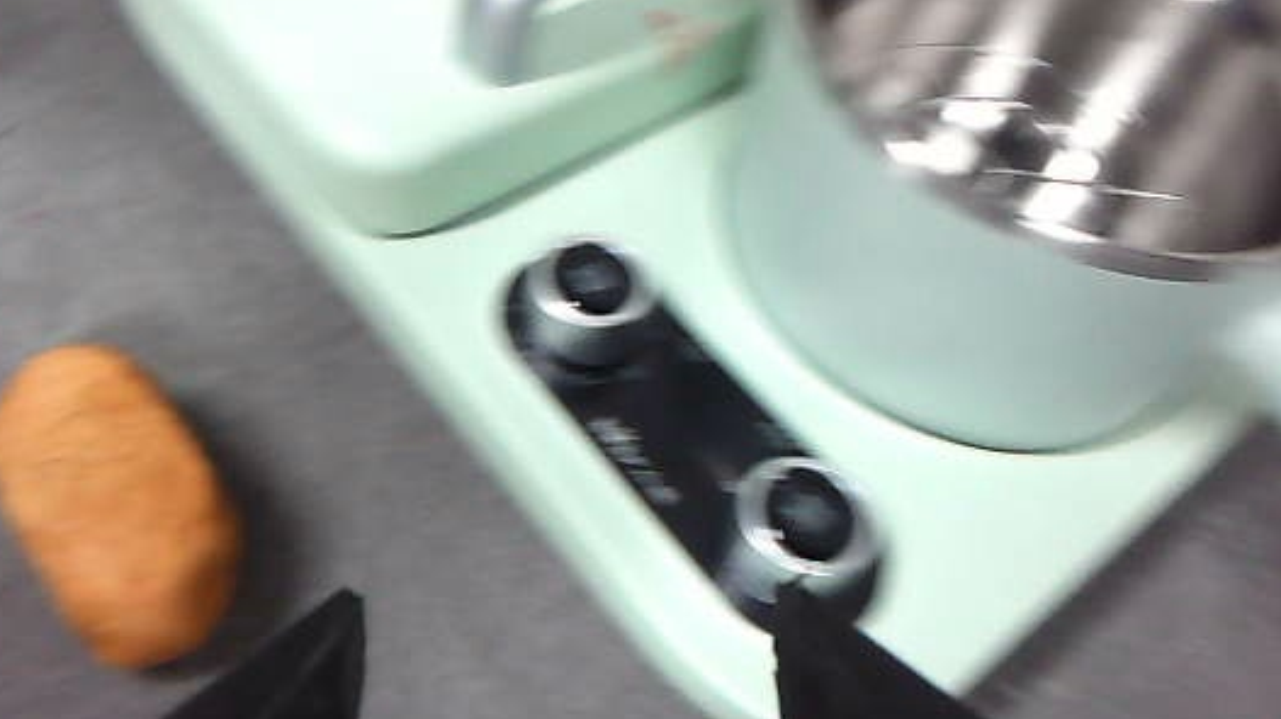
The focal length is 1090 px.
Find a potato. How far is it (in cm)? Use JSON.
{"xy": [117, 508], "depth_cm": 27.9}
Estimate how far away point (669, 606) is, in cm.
27.3
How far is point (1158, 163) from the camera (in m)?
0.323
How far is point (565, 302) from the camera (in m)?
0.298
